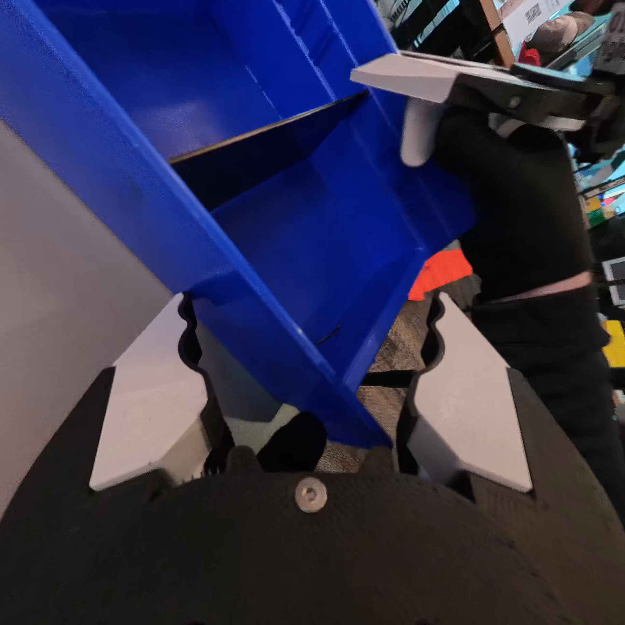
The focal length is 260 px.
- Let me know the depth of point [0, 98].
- Point [0, 98] appears at a camera distance of 10.6 centimetres.
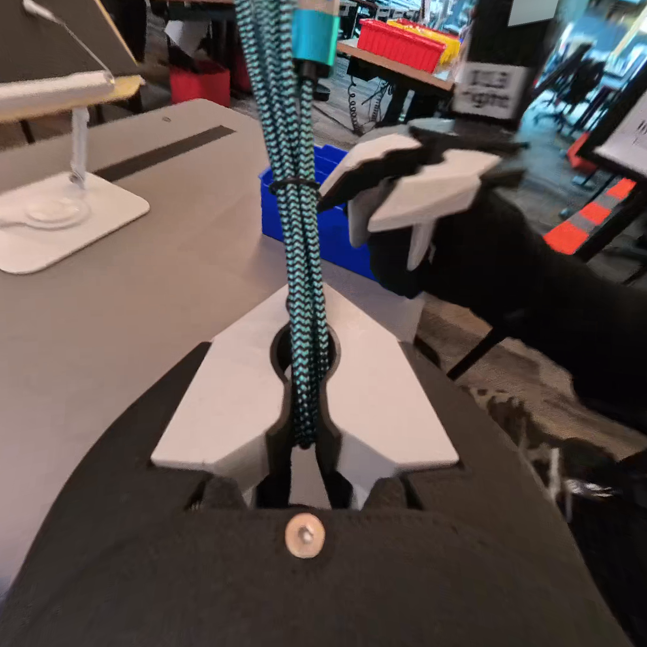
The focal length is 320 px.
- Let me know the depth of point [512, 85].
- Point [512, 85] appears at a camera distance of 19.7 centimetres.
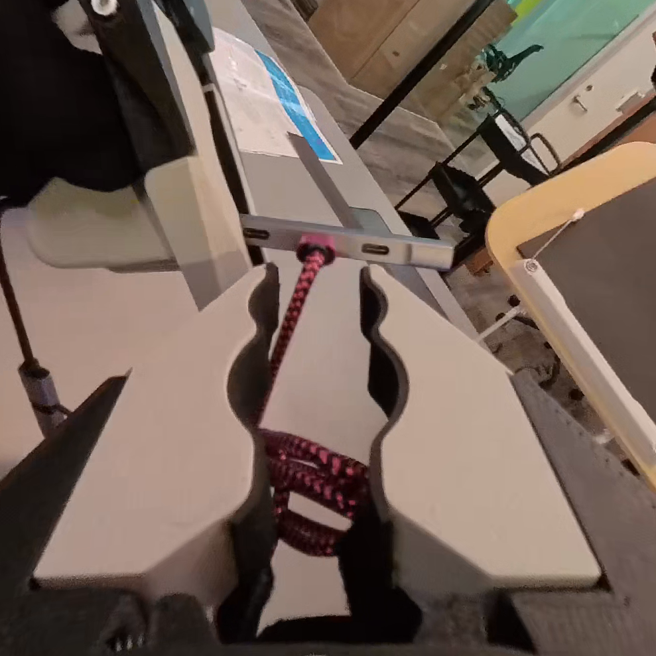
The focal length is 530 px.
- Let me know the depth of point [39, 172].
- Point [39, 172] appears at a camera distance of 14.6 centimetres.
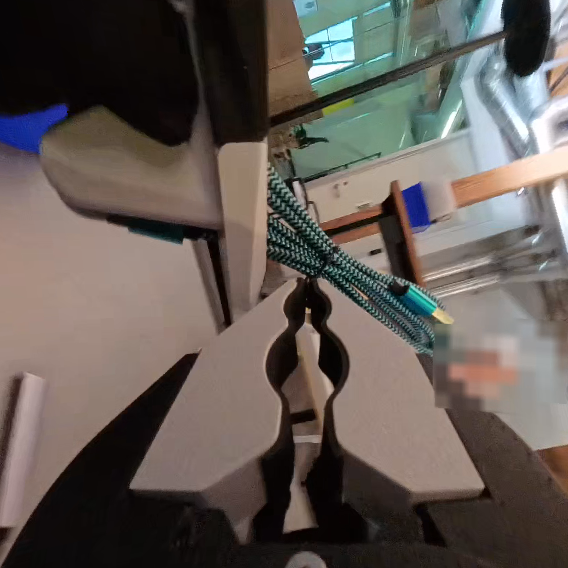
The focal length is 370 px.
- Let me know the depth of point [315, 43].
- Point [315, 43] appears at a camera distance of 515.9 centimetres.
